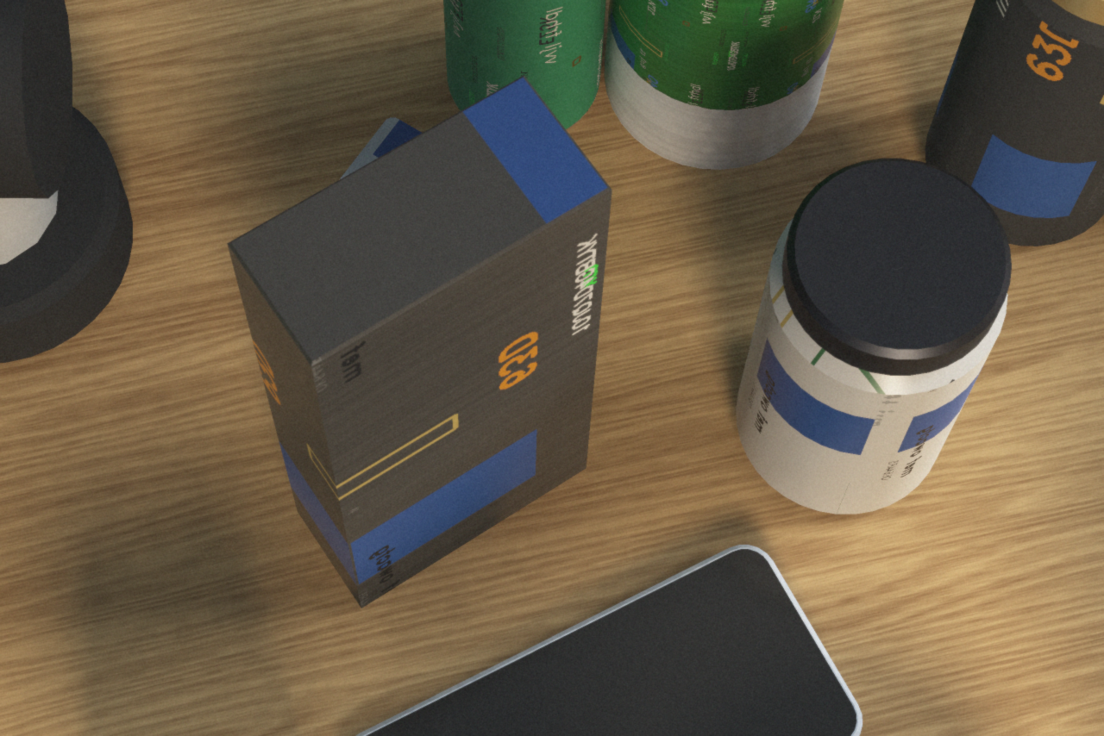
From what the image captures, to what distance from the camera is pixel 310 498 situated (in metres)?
0.64

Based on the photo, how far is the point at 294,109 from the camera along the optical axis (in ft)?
2.45

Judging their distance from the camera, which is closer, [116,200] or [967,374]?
[967,374]

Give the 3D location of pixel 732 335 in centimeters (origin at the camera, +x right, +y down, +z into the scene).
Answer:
(6.0, -1.1, 71.6)

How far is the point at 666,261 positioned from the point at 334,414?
8.62 inches

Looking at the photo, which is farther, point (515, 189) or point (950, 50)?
point (950, 50)

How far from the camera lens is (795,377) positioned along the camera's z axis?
0.61m

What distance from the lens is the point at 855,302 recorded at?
23.03 inches

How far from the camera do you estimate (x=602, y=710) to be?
2.153 ft

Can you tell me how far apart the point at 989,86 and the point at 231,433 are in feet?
0.86

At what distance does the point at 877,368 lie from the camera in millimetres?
588

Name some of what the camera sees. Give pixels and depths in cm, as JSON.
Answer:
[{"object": "box", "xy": [432, 335], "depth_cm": 53.0}]

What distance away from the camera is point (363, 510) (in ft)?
1.98

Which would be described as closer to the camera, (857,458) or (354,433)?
(354,433)

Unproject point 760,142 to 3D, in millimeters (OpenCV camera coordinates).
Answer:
(70, -76, 729)

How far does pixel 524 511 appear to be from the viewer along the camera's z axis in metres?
0.69

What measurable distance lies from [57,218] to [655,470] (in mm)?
208

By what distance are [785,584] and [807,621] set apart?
0.01 m
